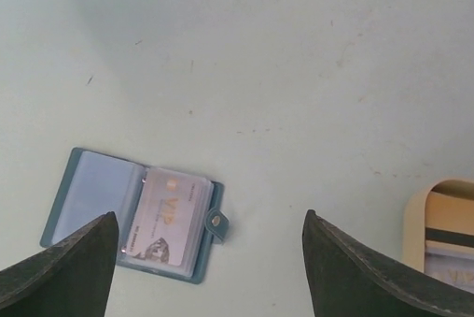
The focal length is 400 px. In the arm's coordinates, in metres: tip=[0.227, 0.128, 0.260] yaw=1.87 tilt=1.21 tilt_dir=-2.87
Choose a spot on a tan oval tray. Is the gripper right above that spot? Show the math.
Tan oval tray: at (413, 210)
Going straight down, the gripper lands at: (187, 275)
Offset right in the picture: about 0.221 m
Offset up in the picture: about 0.063 m
Picture right, in the arm's axes = (cos(yaw), sin(yaw)) = (cos(1.87), sin(1.87)) = (-0.295, 0.956)
Picture up, in the arm's axes = (-sin(yaw), cos(yaw)) = (-0.956, -0.295)
Move = offset right * picture right + offset up * picture up = 0.221 * (-0.295, 0.956) + 0.063 * (-0.956, -0.295) = (-0.125, 0.193) m
New position = tip + move = (0.227, 0.128) + (-0.125, 0.193) = (0.102, 0.321) m
Distance to move = sqrt((-0.125)^2 + 0.193^2) = 0.230 m
Lined up (within 0.02 m)? 0.230 >= 0.02, so no
